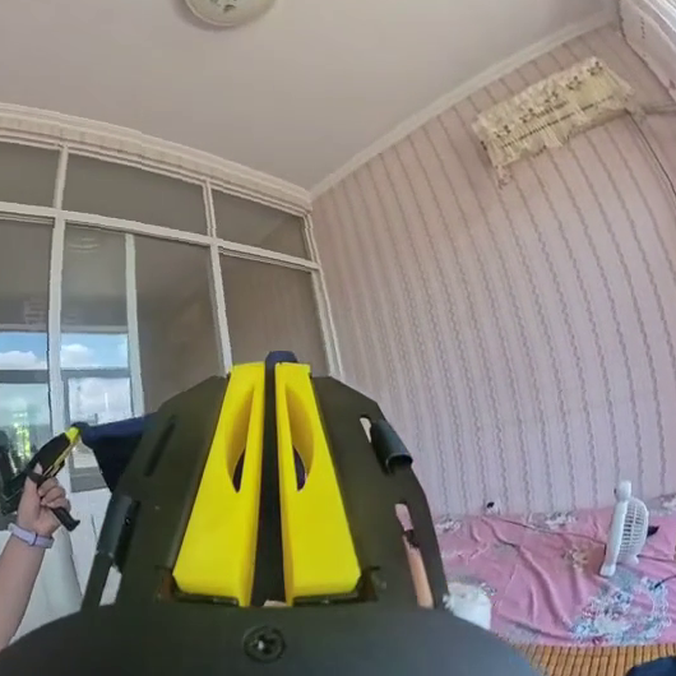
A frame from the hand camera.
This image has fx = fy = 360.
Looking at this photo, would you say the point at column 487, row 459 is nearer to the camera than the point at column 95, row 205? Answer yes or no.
No.
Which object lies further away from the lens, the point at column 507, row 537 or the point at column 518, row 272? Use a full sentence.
Out of the point at column 507, row 537 and the point at column 518, row 272, the one further from the camera is the point at column 518, row 272.
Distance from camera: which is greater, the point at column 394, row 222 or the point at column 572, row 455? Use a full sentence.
In terms of distance to the camera, between the point at column 394, row 222 and the point at column 572, row 455 the larger belongs to the point at column 394, row 222.
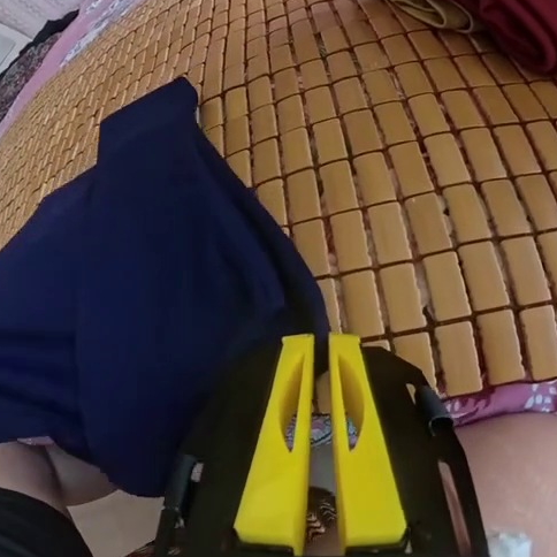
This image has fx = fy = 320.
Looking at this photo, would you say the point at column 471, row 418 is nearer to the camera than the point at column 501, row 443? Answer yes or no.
No.
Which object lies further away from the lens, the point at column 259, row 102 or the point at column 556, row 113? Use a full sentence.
Out of the point at column 259, row 102 and the point at column 556, row 113, the one further from the camera is the point at column 259, row 102.
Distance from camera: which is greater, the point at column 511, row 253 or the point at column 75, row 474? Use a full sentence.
In terms of distance to the camera, between the point at column 511, row 253 and the point at column 75, row 474 the larger belongs to the point at column 75, row 474.
